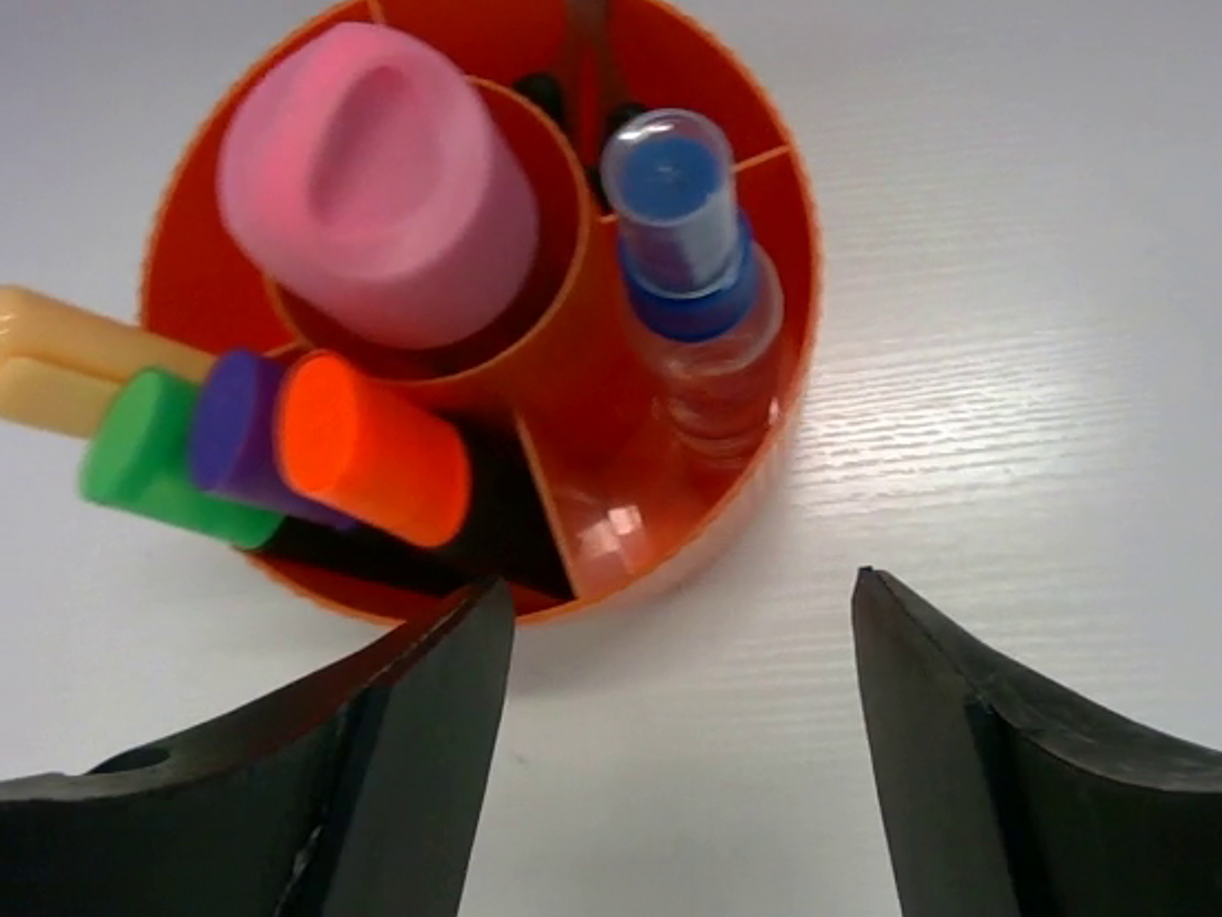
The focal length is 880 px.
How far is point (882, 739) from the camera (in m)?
0.132
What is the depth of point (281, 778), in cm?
7.3
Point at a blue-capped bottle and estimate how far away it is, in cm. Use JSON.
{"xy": [703, 288], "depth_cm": 13.4}
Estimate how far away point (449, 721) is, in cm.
11.7
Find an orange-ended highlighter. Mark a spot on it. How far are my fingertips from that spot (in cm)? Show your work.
Where the fingertips would meet: at (680, 594), depth ≈ 14.9 cm
Orange-ended highlighter: at (449, 487), depth ≈ 15.9 cm
Ahead = object depth − fingertip depth = 15.9 − 14.9 = 1.0 cm
Right of the fingertips ≈ -4.2 cm
Down from the fingertips ≈ -1.8 cm
Distance = √(ahead² + right² + down²) = √(1.0² + (-4.2)² + (-1.8)²) = 4.7 cm
